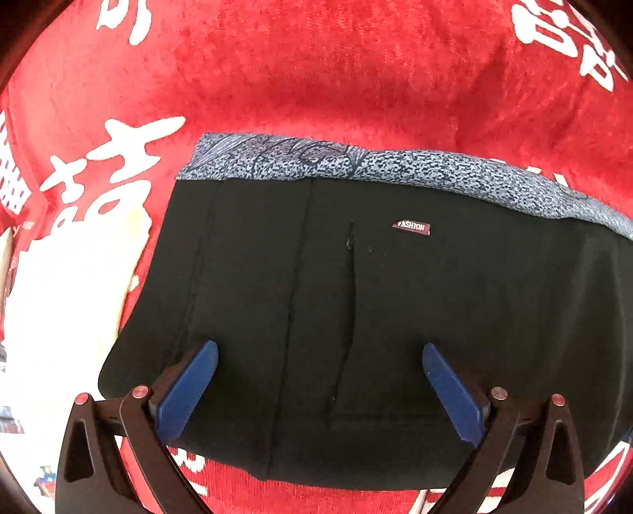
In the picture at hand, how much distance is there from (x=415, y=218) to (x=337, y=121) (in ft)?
0.33

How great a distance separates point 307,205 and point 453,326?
0.11m

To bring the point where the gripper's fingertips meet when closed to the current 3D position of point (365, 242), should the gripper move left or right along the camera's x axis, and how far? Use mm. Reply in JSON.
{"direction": "right", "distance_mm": 27}

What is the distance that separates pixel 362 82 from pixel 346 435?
22.0 centimetres

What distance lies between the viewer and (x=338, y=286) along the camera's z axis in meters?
0.13

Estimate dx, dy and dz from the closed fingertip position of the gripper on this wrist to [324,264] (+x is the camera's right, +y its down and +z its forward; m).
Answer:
(0.004, -0.037, 0.004)

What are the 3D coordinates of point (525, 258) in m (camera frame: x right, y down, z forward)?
(0.146, -0.008, 0.126)

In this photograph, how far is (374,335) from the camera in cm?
11.9

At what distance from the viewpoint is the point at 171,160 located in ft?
0.57

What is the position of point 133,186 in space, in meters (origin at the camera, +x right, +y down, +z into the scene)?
(-0.179, -0.081, 0.175)

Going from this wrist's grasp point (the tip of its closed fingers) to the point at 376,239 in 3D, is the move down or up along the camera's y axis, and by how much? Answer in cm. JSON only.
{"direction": "up", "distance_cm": 5.2}

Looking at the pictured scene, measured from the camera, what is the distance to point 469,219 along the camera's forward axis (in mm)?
137

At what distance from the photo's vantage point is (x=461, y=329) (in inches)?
4.50

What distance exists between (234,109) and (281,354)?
19.1 centimetres

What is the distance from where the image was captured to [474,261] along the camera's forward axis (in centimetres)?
12.9

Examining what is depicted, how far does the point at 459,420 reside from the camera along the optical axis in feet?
0.23

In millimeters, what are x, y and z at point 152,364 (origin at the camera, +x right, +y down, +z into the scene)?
(-100, 58, 114)

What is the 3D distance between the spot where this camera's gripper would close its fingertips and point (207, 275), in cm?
7.3

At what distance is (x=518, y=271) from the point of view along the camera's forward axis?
0.12 m

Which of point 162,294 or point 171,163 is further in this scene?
point 171,163

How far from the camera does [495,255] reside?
0.13 m

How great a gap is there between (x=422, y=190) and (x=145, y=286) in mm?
198

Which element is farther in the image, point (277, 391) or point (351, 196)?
point (351, 196)

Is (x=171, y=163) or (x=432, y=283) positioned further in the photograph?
(x=171, y=163)

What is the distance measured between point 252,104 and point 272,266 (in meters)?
0.14
